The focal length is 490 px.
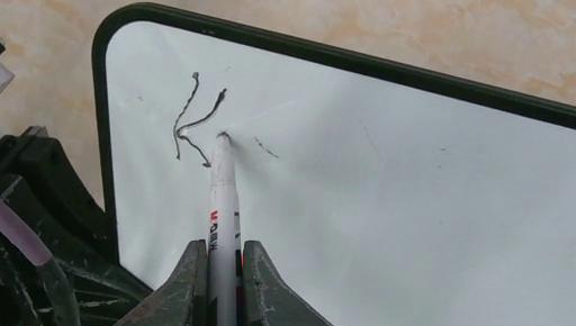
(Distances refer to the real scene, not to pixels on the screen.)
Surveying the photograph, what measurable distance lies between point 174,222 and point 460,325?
0.423ft

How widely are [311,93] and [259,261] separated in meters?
0.077

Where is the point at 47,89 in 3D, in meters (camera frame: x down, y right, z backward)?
(-0.062, -0.203, -0.396)

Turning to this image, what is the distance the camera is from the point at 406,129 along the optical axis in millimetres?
171

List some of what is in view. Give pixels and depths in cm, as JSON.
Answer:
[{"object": "slim white marker", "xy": [224, 186], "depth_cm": 16.4}]

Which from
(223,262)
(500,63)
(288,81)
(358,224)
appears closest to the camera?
(223,262)

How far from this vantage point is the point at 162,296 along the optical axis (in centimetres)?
9.2

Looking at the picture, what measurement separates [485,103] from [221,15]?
0.938 ft

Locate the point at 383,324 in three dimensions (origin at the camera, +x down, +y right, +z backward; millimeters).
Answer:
(68, 40, -207)

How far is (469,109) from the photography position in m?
0.162

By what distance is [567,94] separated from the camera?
37.9 centimetres

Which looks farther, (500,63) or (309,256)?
(500,63)

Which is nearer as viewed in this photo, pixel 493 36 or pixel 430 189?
pixel 430 189

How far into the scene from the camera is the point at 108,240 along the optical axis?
0.241 metres

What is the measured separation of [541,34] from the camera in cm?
38.7

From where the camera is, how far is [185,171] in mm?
204

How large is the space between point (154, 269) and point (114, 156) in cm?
6.4

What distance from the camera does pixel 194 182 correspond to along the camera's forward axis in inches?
8.09
